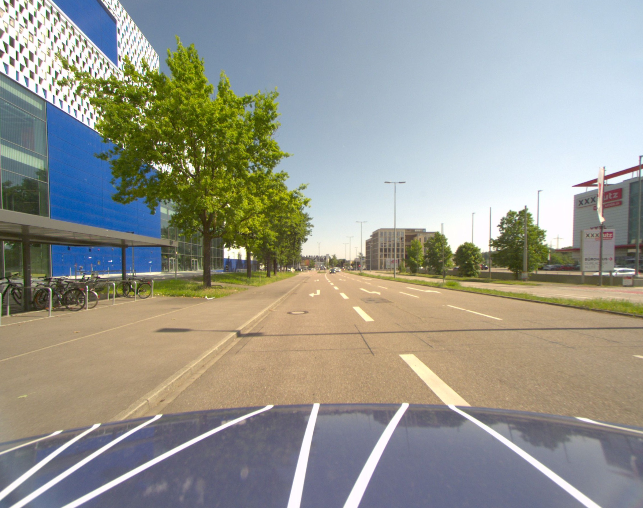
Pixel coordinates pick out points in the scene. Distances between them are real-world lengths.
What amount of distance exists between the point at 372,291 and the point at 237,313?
10.3 meters

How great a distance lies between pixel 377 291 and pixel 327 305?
284 inches

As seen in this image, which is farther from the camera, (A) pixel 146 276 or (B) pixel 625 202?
(B) pixel 625 202

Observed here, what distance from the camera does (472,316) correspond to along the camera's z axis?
8486 mm

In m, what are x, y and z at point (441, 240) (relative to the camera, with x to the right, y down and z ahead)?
(28.30, -2.99, 62.81)

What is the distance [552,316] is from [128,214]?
3988 centimetres

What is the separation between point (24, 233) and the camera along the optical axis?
6.53 metres

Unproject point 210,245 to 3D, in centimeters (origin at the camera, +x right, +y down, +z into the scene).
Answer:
(-729, -49, 1728)

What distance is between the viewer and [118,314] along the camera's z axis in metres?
8.65

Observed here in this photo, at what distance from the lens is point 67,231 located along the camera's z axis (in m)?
7.02

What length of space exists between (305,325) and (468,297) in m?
9.49

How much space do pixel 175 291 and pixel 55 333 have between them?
26.3 ft

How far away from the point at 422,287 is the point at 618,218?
322 ft

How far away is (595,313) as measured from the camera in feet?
26.8

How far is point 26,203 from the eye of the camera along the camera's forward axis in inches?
1150

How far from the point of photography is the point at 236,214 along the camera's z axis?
1461 centimetres

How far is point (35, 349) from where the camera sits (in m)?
4.94

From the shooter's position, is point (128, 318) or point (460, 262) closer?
point (128, 318)

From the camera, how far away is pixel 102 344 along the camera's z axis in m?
5.34

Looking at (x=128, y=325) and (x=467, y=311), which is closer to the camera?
(x=128, y=325)

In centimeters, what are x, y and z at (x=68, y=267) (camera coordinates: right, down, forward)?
(-2343, 125, 2395)

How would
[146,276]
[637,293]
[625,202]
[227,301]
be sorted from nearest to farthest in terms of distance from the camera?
1. [227,301]
2. [637,293]
3. [146,276]
4. [625,202]

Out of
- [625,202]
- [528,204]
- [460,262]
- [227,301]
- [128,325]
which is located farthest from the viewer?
[625,202]
